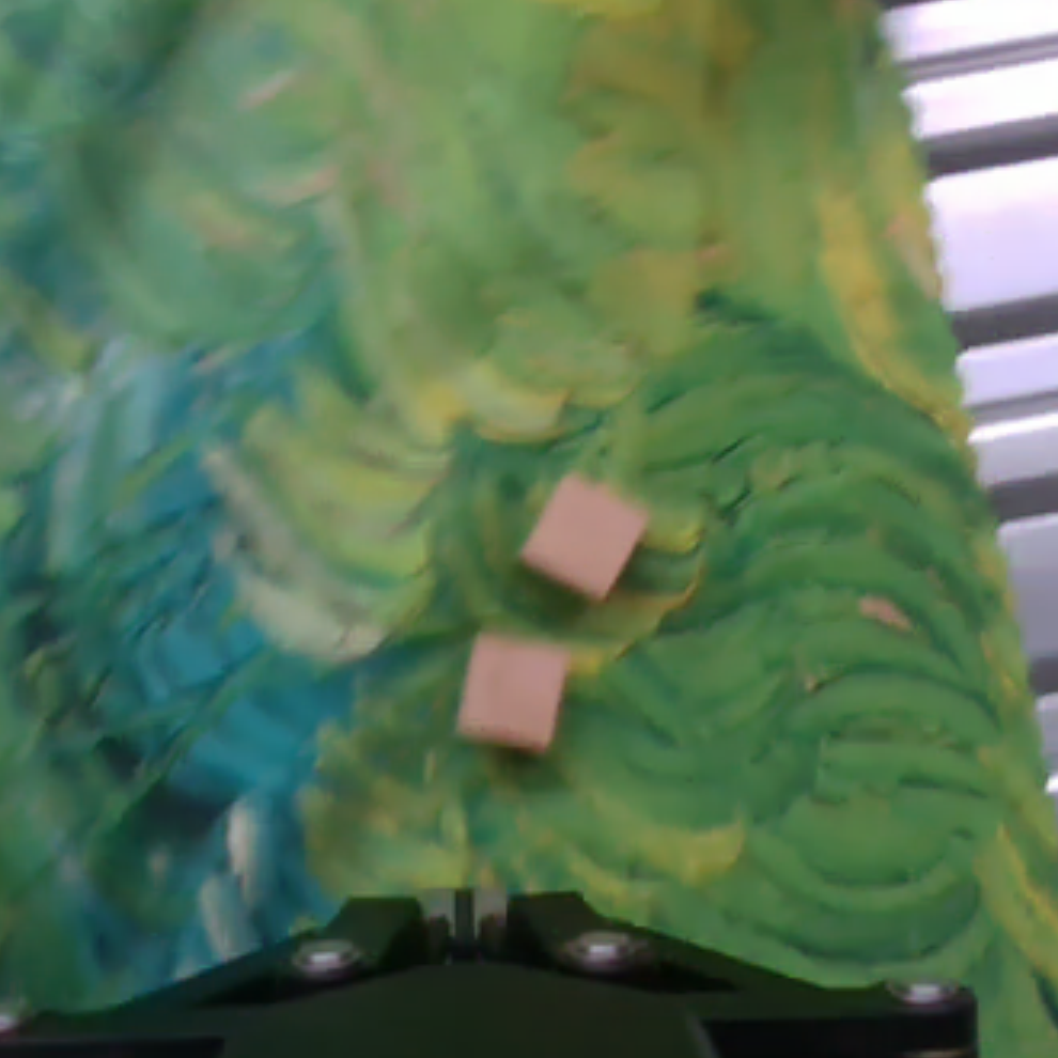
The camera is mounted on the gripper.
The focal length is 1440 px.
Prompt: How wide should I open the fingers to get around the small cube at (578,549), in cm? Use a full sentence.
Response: For the small cube at (578,549), the width is 2.0 centimeters.

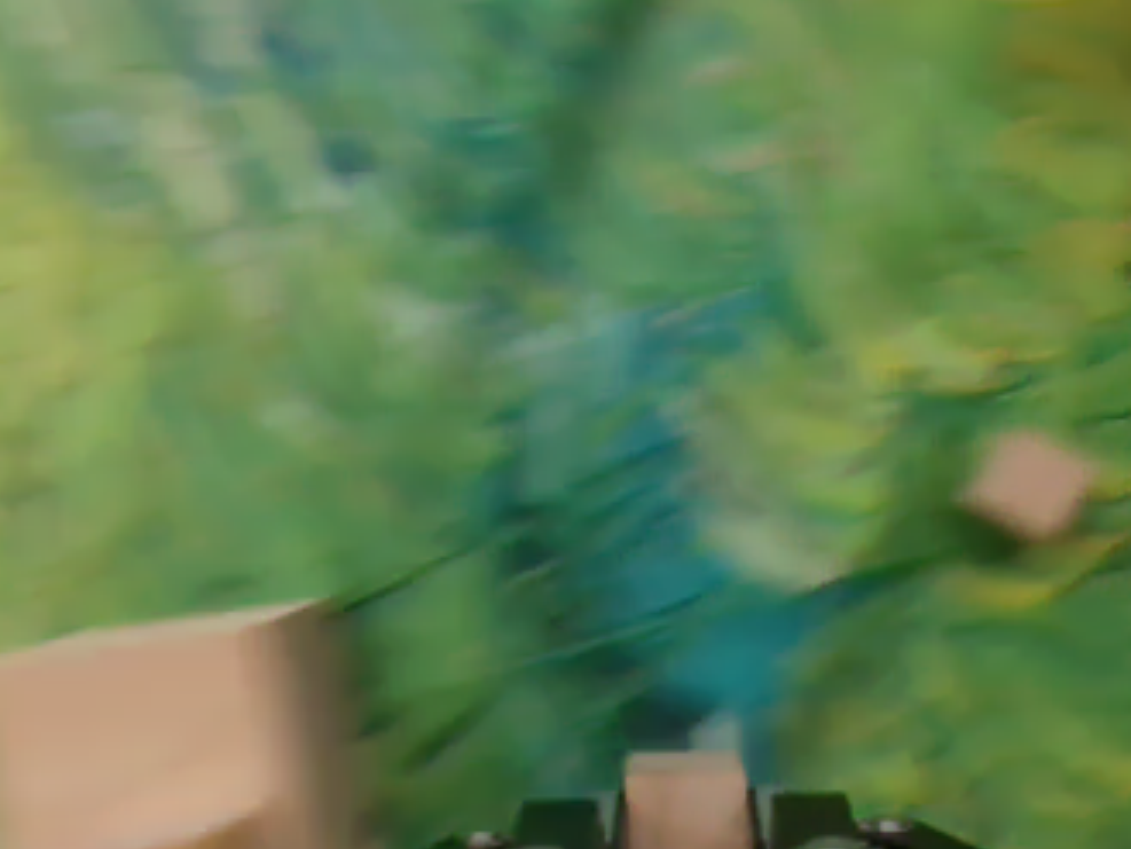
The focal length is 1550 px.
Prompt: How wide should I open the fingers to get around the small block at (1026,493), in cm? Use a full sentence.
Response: For the small block at (1026,493), the width is 2.4 centimeters.

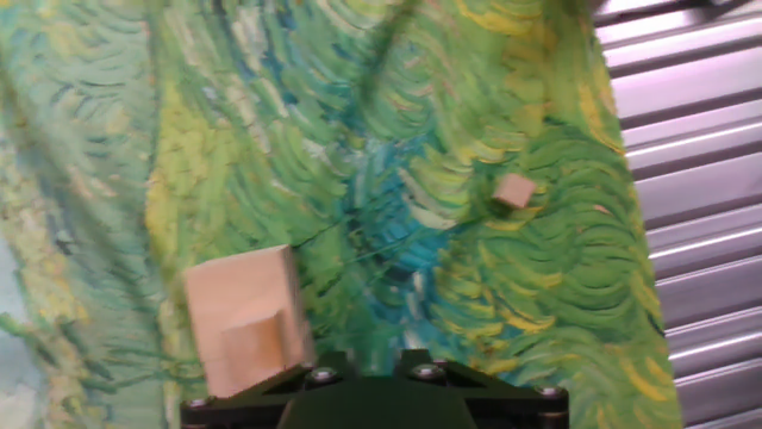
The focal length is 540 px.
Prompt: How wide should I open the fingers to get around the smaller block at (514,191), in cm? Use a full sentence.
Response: For the smaller block at (514,191), the width is 2.4 centimeters.

